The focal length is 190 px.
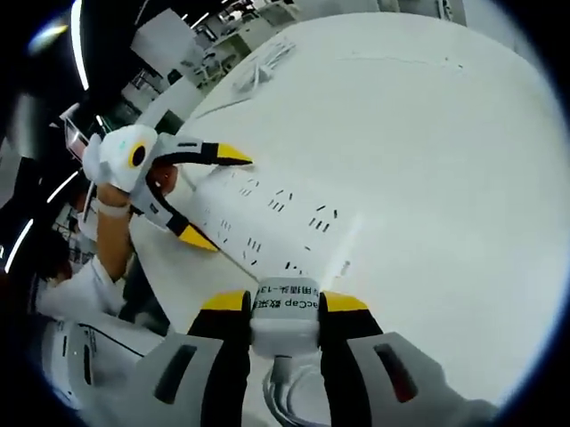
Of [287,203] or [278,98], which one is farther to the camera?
[278,98]

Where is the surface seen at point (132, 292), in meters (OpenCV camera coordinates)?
(-0.671, 0.352, 0.567)

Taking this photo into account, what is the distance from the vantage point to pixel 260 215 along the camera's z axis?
0.623 ft

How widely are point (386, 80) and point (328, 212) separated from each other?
0.232 metres

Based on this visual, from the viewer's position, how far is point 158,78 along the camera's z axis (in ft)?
9.500

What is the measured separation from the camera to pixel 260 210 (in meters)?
0.193

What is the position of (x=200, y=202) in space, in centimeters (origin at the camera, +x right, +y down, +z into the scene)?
(-11.1, -1.3, 23.2)

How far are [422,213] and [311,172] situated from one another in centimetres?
12.4

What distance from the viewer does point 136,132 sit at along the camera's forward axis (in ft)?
0.449

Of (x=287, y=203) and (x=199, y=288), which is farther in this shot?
(x=199, y=288)

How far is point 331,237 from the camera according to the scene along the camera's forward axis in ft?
0.535

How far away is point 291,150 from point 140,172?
18.5 cm

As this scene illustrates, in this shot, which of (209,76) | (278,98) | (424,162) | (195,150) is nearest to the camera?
(424,162)

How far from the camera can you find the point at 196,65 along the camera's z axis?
2468 millimetres

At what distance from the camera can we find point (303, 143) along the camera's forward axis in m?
0.224

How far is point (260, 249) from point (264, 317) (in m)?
0.100

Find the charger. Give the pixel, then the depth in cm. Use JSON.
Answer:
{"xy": [285, 316], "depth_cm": 8.1}

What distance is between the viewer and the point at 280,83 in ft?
1.043
